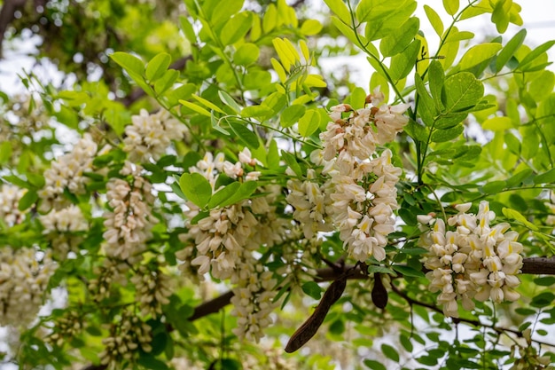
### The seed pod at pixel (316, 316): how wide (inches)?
0.4

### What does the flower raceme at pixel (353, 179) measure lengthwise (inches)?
5.4

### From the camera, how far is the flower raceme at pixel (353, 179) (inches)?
28.7

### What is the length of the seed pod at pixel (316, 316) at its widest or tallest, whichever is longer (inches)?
3.2

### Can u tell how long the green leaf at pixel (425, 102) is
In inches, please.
1.7

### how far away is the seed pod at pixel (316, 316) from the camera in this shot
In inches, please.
30.0

